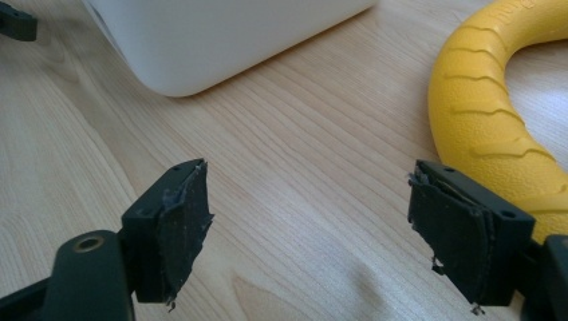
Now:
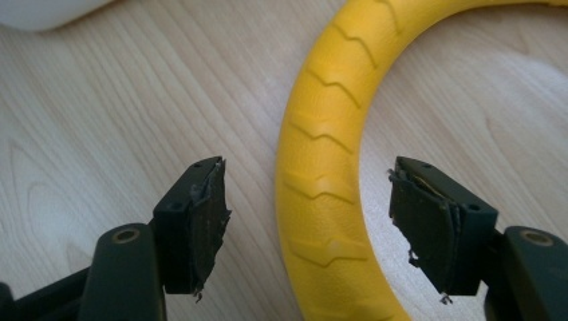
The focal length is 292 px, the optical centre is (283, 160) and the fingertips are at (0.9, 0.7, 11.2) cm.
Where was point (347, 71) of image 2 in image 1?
[487, 70]
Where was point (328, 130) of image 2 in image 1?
[501, 106]
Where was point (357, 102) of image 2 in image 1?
[505, 90]
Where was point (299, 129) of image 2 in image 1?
[469, 112]
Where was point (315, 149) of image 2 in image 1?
[496, 121]
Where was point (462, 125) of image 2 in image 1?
out of view
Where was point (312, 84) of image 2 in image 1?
[462, 82]
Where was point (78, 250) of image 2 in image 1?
[247, 284]
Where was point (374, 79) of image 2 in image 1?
[505, 78]
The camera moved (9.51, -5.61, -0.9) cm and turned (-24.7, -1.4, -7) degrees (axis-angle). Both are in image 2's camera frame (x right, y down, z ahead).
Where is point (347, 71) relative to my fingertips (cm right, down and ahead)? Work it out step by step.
Same point in image 1: (487, 70)
Lens distortion: small
Corrected for the turn = (487, 70) rotated by (24.7, 1.4, 7) degrees = (574, -67)
Shift in x = 574 - 347 = 227 px
Pixels from centre = 574 - 283 = 291 px
Depth = (focal length · move right - pixels from centre · move ahead) / shift = (292 · 9.51 - 291 · (-0.9)) / 227 = (2776.92 - (-261.9)) / 227 = 3038.82 / 227 = 13.4 cm
Right of the camera = (x - centre x) · depth / focal length = (347 - 283) · 13.4 / 292 = 2.9 cm
Down from the camera = (y - centre y) · depth / focal length = (71 - 160) · 13.4 / 292 = -4.1 cm
From the fingertips = (right, down, depth) - fingertips = (2.9, -4.1, 13.4) - (0.9, 0.7, 11.2) = (2.0, -4.8, 2.2) cm
Between the fingers? no
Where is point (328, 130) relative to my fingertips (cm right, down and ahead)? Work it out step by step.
Same point in image 1: (501, 106)
Lens distortion: small
Corrected for the turn = (501, 106) rotated by (24.7, 1.4, 7) degrees = (567, -12)
Shift in x = 567 - 328 = 239 px
Pixels from centre = 567 - 283 = 284 px
Depth = (focal length · move right - pixels from centre · move ahead) / shift = (292 · 9.51 - 284 · (-0.9)) / 239 = (2776.92 - (-255.6)) / 239 = 3032.52 / 239 = 12.7 cm
Right of the camera = (x - centre x) · depth / focal length = (328 - 283) · 12.7 / 292 = 2.0 cm
Down from the camera = (y - centre y) · depth / focal length = (130 - 160) · 12.7 / 292 = -1.3 cm
From the fingertips = (right, down, depth) - fingertips = (2.0, -1.3, 12.7) - (0.9, 0.7, 11.2) = (1.1, -2.0, 1.5) cm
Between the fingers? no
